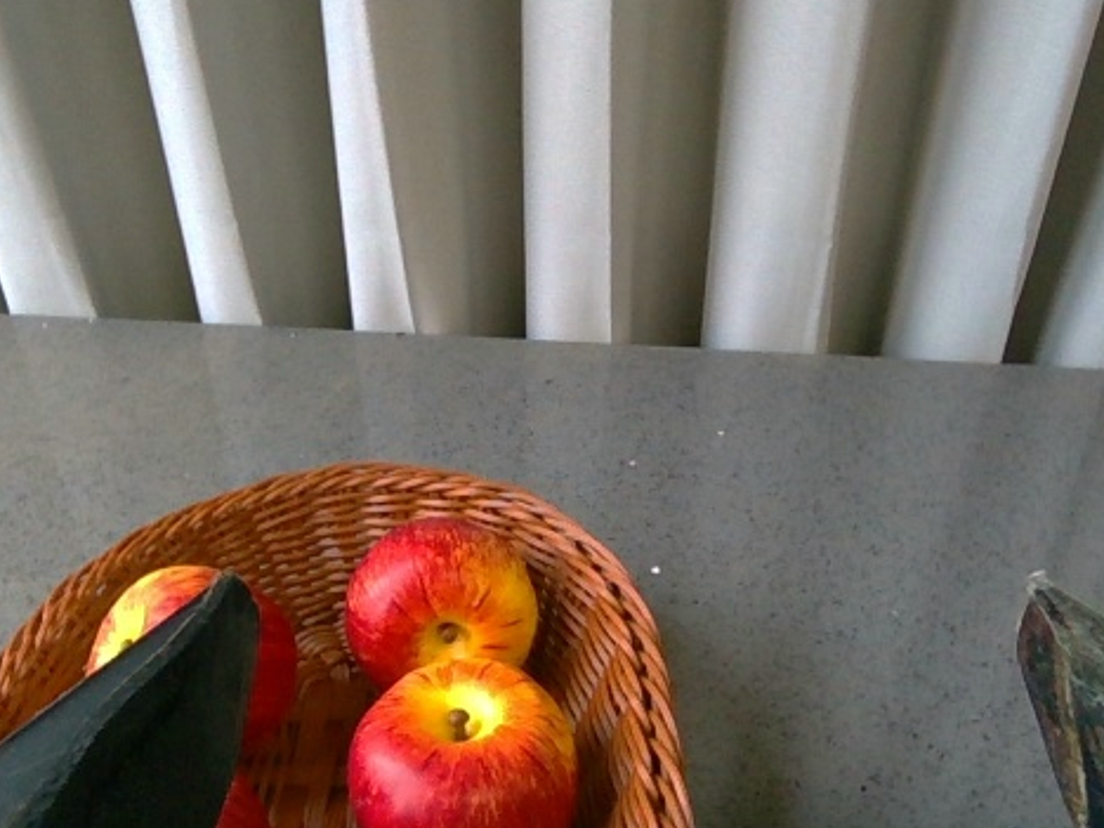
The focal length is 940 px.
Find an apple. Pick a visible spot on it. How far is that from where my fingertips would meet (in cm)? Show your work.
Where the fingertips would meet: at (626, 611), depth ≈ 10.2 cm
Apple: at (463, 753), depth ≈ 27.3 cm
Forward = object depth - fingertip depth = 27.3 - 10.2 = 17.1 cm
Right of the fingertips ≈ -3.2 cm
Down from the fingertips ≈ 7.8 cm
Total distance = sqrt(forward^2 + right^2 + down^2) = sqrt(17.1^2 + (-3.2)^2 + 7.8^2) = 19.1 cm
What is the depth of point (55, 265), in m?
0.71
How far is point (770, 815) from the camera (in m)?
0.36
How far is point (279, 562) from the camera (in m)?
0.42
